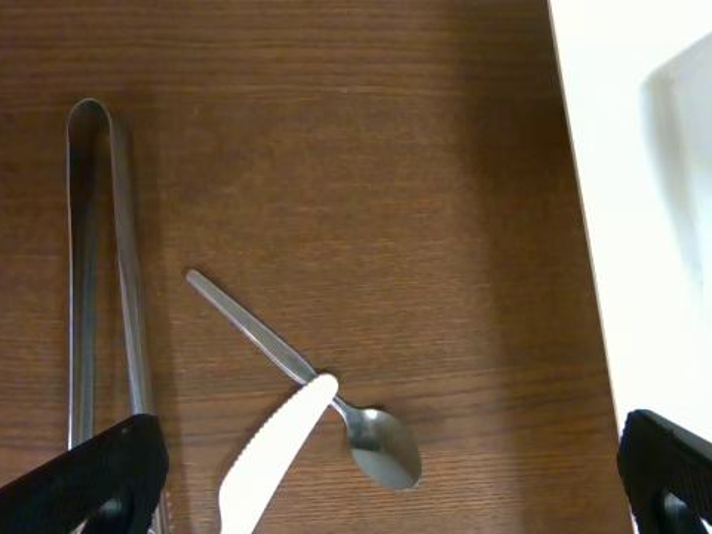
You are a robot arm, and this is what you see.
Q: For this image, determine the depth of the spot at pixel [637, 116]. Answer in millimetres. Roughly is fine.
A: 233
Q: Depth of the spot at pixel [700, 469] from the viewer (millimetres)? Roughly is fine.
A: 67
Q: Camera distance of the spot at pixel [162, 146] (millimetres)? Roughly is fine.
A: 240
Q: How much distance separates the camera from the spot at pixel [384, 424] (millimetres)? Roughly is fine.
A: 220
Q: distance camera the spot at pixel [387, 469]
Answer in millimetres. Roughly is fine.
A: 206
Q: For the log: distance between the spot at pixel [162, 146] and the spot at pixel [384, 424] (millimetres)? Roughly is fine.
A: 170
Q: Does the spot at pixel [97, 424] lie beyond 100 millimeters of the camera? Return a boolean.
A: True
